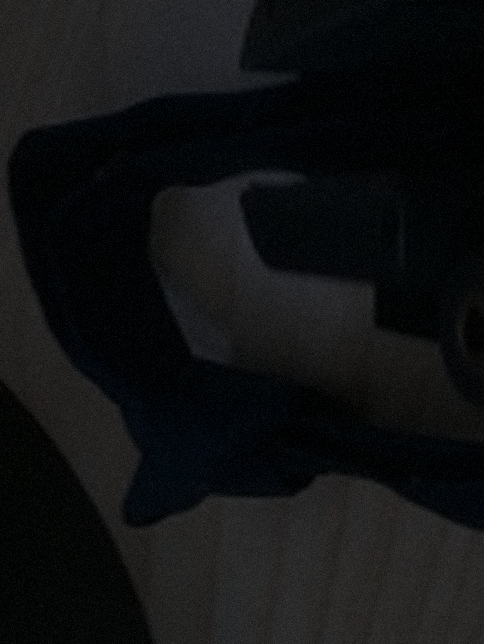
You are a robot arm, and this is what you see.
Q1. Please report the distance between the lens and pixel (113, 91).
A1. About 128 millimetres from the camera.

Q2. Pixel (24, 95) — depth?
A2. Looks like 137 millimetres.

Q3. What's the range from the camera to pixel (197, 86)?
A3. Roughly 117 millimetres from the viewpoint.

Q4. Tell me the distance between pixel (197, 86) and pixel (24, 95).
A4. About 32 millimetres, straight-line.

